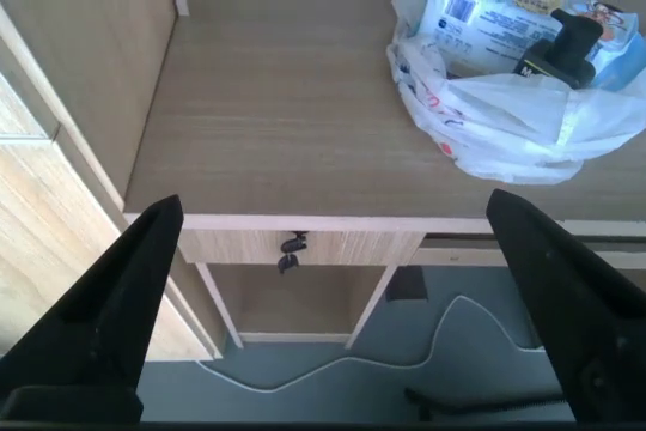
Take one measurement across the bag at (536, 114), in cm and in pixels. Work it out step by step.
Physical span ~ 23.8 cm
Edge pixels: (393, 72), (627, 141)
Apparent span = sqrt((627 - 393)**2 + (141 - 72)**2) = 244 px
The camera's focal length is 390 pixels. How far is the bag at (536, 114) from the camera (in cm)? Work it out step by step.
Depth = focal length * physical span / apparent span = 390 * 23.8 / 244 = 38.0 cm
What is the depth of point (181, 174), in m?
0.40
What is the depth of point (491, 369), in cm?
97.7
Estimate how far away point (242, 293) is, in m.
0.89
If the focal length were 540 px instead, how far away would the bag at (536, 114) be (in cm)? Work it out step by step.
Depth = focal length * physical span / apparent span = 540 * 23.8 / 244 = 52.7 cm
